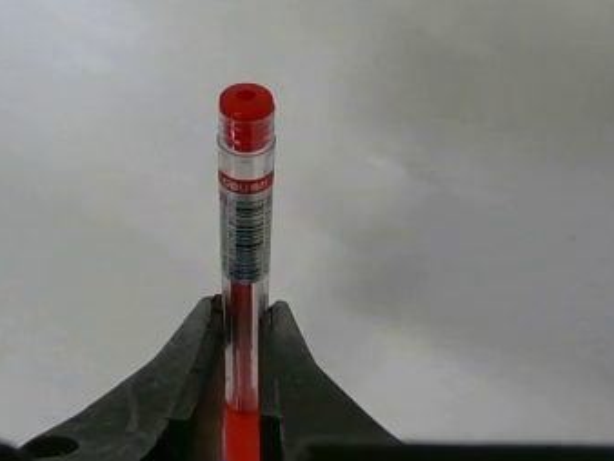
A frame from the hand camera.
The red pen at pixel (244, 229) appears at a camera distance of 4.8 inches.
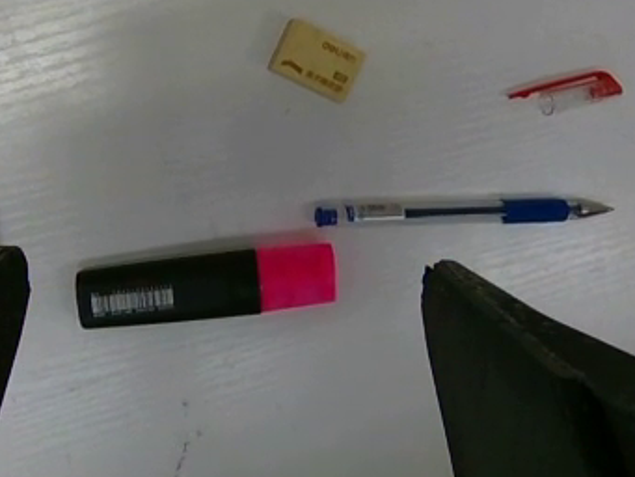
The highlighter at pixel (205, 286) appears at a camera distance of 11.5 inches.
